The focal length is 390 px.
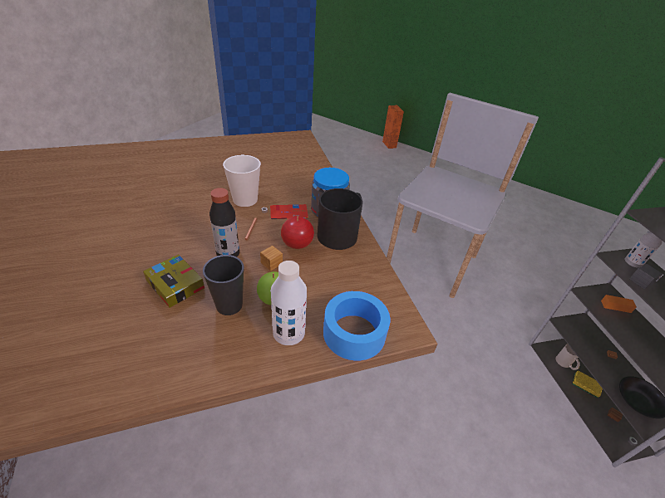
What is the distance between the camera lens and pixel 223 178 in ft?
3.27

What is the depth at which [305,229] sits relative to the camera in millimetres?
778

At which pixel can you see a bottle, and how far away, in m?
(224, 224), 0.715 m

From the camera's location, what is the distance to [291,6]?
1.62 meters

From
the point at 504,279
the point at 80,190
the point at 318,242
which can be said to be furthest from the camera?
the point at 504,279

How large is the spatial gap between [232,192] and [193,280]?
27.4cm

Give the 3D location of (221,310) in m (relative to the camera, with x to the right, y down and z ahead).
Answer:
(-0.191, 0.106, 0.666)

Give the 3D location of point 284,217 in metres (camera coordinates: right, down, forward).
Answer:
(-0.110, -0.074, 0.893)

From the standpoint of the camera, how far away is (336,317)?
669mm

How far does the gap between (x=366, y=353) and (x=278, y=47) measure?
1553 mm

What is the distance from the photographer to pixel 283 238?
2.586 ft

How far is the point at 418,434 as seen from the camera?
1.48 metres

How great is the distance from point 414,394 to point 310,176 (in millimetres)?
1057

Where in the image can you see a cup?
[229, 290]

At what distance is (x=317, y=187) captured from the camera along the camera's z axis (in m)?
0.85

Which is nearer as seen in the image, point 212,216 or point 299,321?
point 299,321

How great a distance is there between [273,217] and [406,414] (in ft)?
3.50

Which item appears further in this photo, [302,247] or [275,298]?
[302,247]

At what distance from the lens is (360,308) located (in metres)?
0.68

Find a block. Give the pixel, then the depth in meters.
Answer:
(271, 257), 0.746 meters
